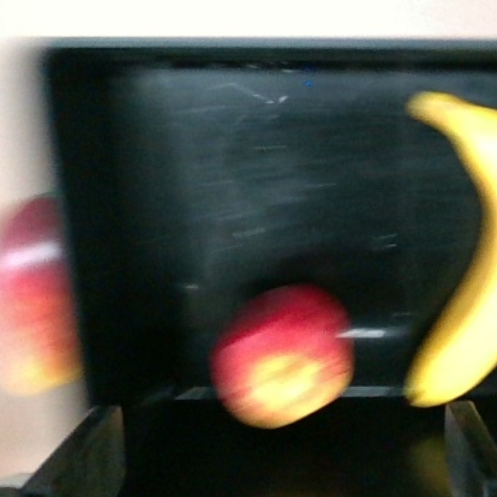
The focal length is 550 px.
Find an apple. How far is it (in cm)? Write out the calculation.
Pixel: (283, 356)
Opposite edges: (254, 300), (311, 412)
Size in pixels = sqrt((311 - 254)**2 + (412 - 300)**2) = 126 px
Physical size ~ 7.2 cm
Depth = focal length * physical size / size in pixels = 550 * 7.2 / 126 = 31.4 cm
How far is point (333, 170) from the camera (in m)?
0.327
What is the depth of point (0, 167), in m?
0.327
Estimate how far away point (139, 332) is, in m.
0.332
